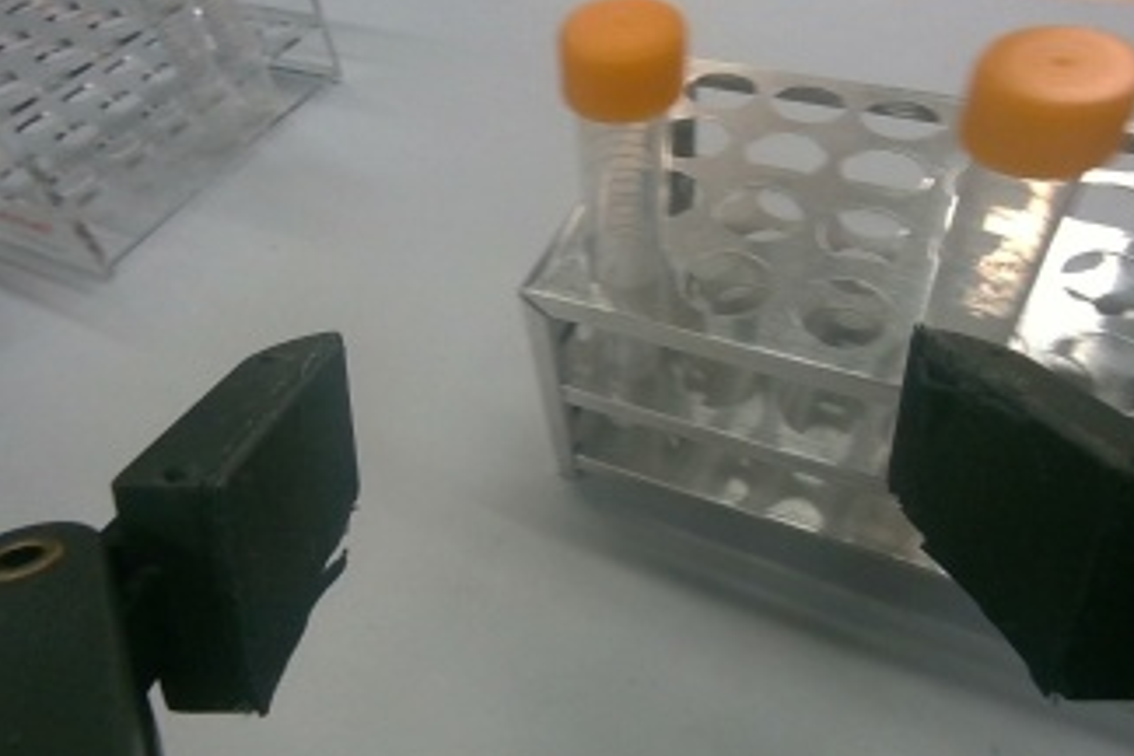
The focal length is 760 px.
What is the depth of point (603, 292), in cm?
16.1
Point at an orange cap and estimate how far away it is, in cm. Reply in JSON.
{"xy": [1058, 92], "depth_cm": 9.6}
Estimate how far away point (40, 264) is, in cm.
30.5
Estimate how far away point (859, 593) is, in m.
0.189
